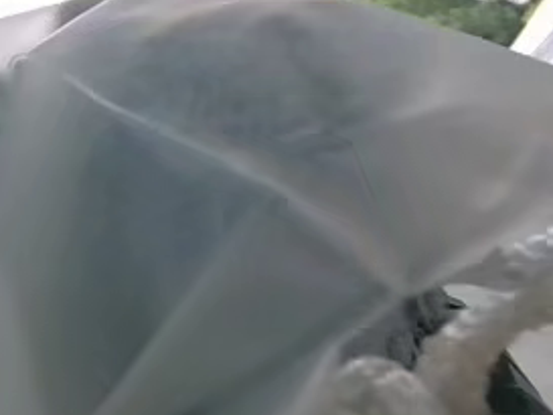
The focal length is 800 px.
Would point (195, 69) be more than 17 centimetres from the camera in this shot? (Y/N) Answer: N
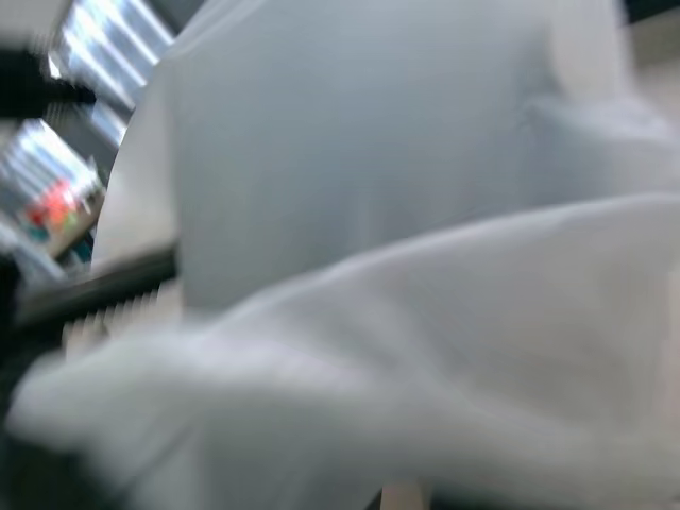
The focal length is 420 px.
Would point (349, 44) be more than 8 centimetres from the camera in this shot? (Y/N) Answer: Y
